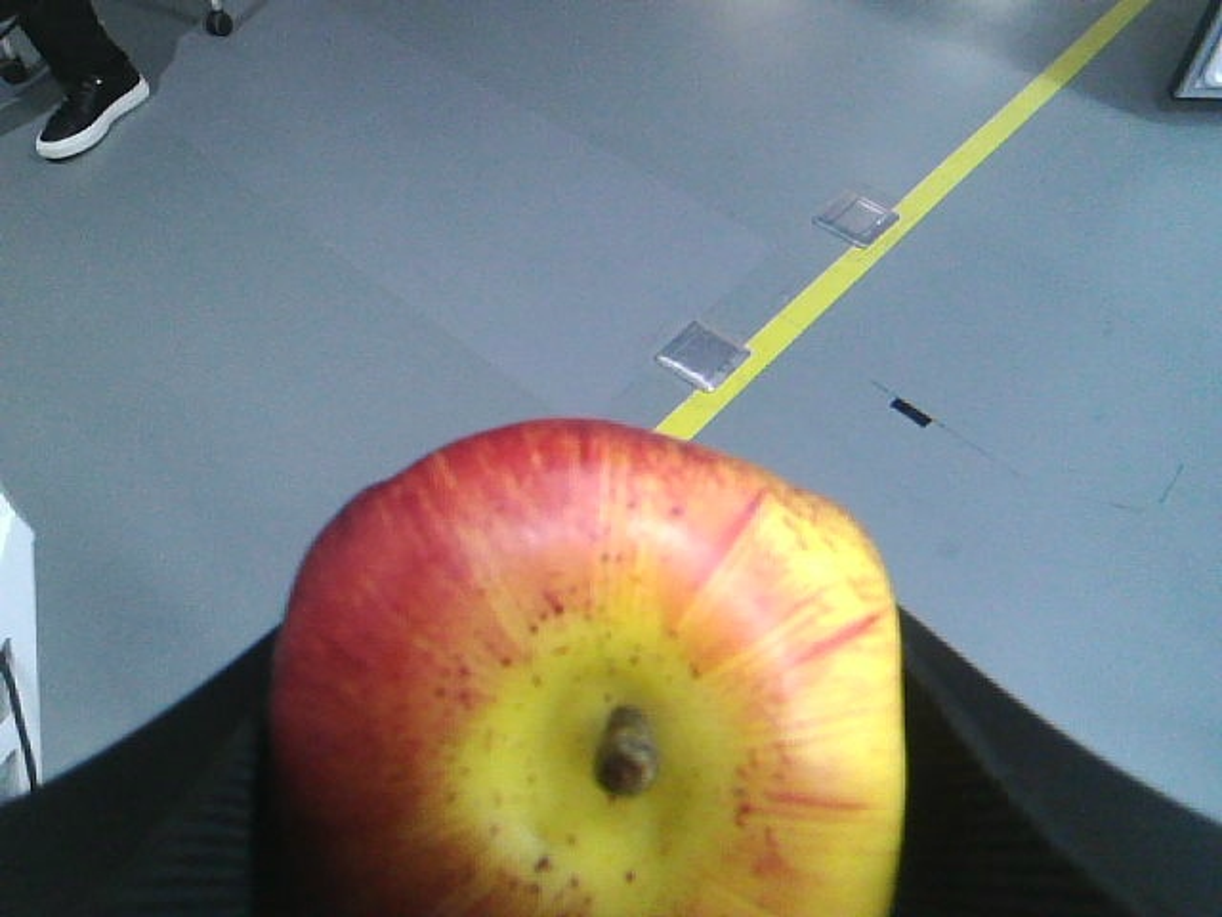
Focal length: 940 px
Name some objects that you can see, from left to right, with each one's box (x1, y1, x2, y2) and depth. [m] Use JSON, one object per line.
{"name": "black shoe", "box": [36, 65, 149, 160], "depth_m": 1.959}
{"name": "metal floor socket cover", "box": [655, 321, 750, 392], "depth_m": 1.581}
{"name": "metal floor socket cover", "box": [815, 191, 897, 248], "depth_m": 1.775}

